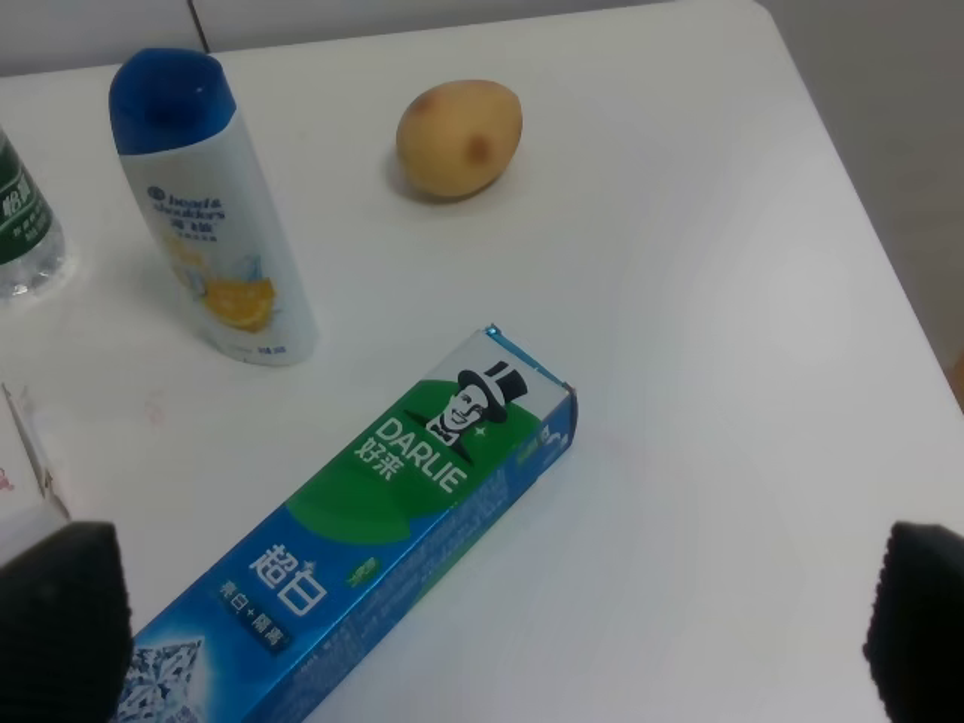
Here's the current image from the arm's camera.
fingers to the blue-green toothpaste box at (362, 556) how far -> 25.5 cm
